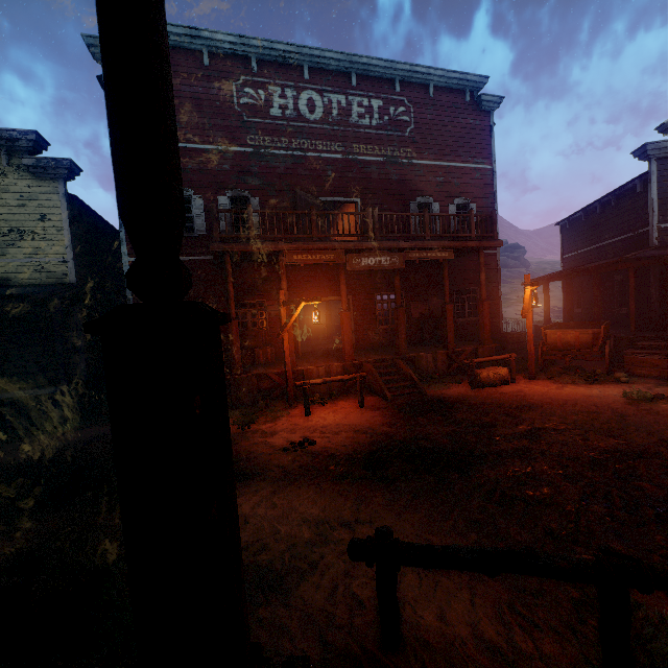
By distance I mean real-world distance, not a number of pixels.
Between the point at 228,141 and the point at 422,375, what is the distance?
11080mm

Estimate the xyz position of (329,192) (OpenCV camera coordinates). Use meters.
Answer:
(-0.19, -5.77, 13.63)

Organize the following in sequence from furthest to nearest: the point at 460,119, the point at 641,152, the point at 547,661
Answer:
the point at 460,119
the point at 641,152
the point at 547,661

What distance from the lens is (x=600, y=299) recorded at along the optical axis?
14.0 metres

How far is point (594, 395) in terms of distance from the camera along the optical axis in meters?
8.70

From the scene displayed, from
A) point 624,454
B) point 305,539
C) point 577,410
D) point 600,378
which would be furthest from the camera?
point 600,378

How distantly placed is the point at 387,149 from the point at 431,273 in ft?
18.6

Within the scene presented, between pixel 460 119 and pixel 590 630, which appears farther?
pixel 460 119

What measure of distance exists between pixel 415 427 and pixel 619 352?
10400mm

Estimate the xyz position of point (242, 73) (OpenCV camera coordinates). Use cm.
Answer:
(-341, -973, 1248)

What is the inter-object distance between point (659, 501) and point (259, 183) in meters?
13.6

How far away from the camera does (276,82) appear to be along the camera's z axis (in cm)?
1285

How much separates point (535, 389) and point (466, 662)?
8.71 metres

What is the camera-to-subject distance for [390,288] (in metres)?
14.6

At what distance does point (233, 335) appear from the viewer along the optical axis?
1003cm

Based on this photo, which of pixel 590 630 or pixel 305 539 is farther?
pixel 305 539

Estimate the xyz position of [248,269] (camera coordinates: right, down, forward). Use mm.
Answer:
(-3257, -2458, 12789)

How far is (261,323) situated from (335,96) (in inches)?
381

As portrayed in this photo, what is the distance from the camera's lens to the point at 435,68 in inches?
570

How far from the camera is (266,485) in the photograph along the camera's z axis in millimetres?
5242

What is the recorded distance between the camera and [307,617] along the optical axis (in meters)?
2.90

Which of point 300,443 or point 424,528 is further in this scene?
point 300,443

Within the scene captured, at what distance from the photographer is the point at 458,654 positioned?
2480 millimetres
